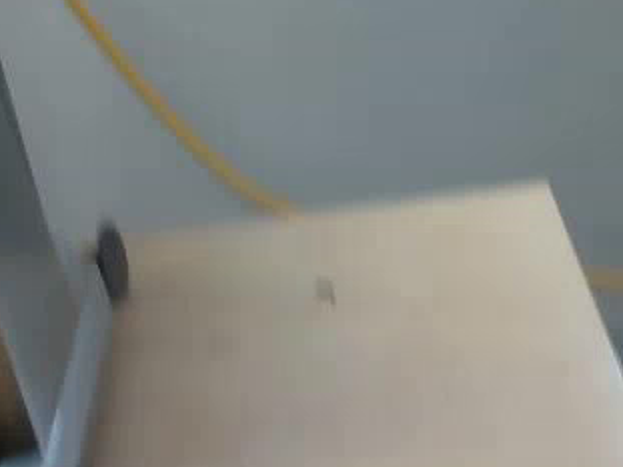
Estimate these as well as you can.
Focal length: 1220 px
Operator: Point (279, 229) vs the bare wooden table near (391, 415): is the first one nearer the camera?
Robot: no
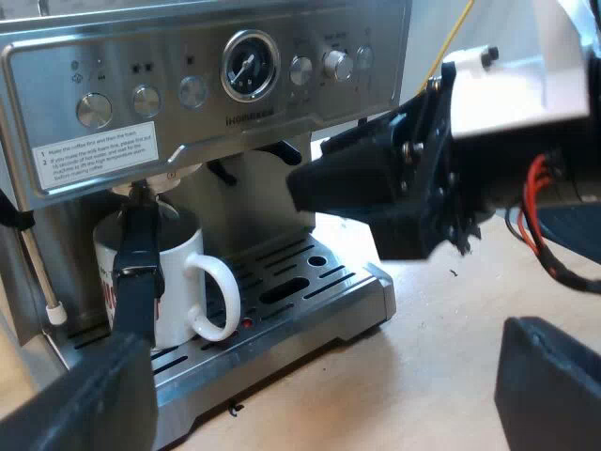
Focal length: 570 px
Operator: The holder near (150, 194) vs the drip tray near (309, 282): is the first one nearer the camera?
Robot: yes
